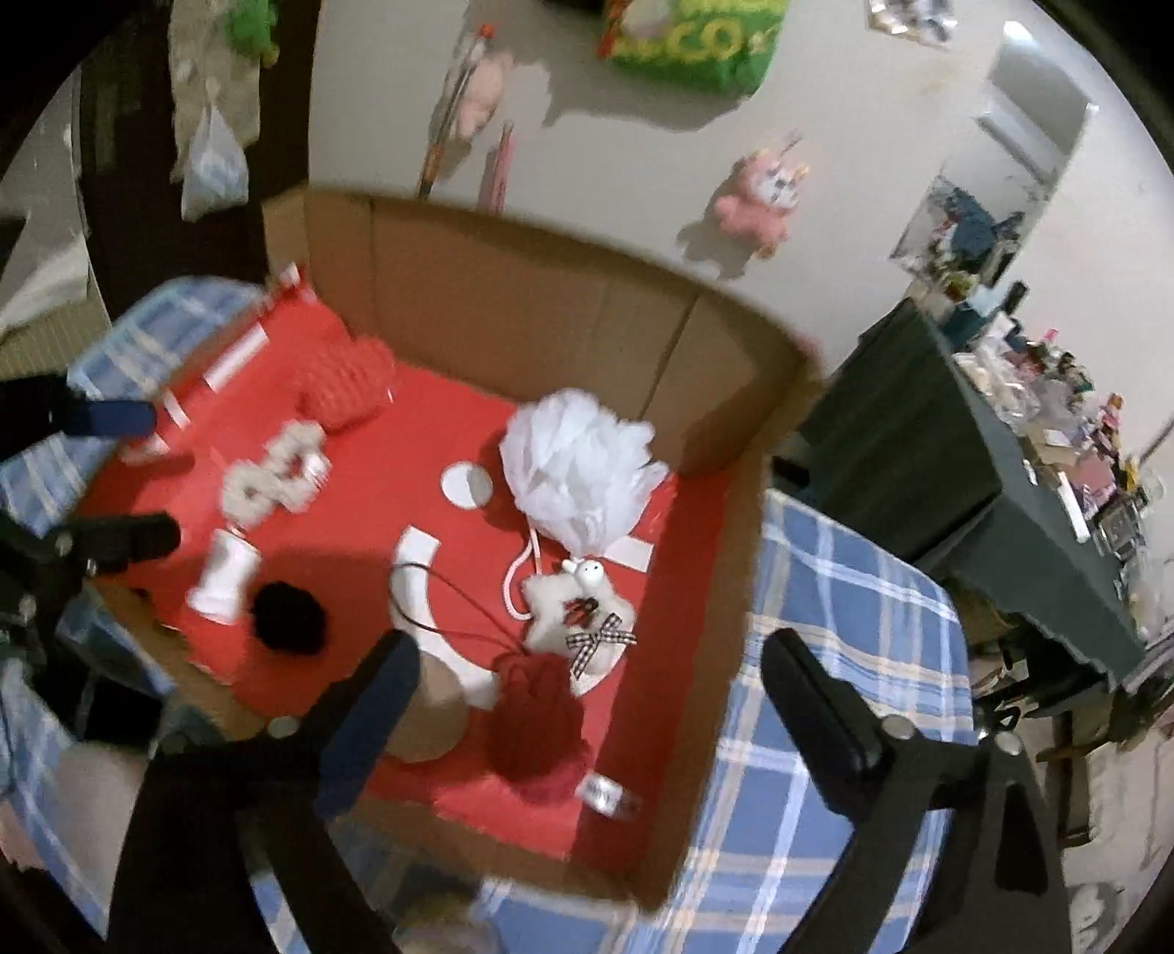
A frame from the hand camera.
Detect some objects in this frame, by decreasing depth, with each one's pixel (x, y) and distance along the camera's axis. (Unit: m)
- pink plush toy: [765, 193], 0.719 m
- cardboard box: [518, 312], 0.258 m
- red crochet heart: [343, 385], 0.236 m
- white plastic bag: [583, 476], 0.225 m
- white thread spool: [232, 563], 0.187 m
- red crochet heart: [536, 743], 0.178 m
- black pom-pom: [288, 618], 0.178 m

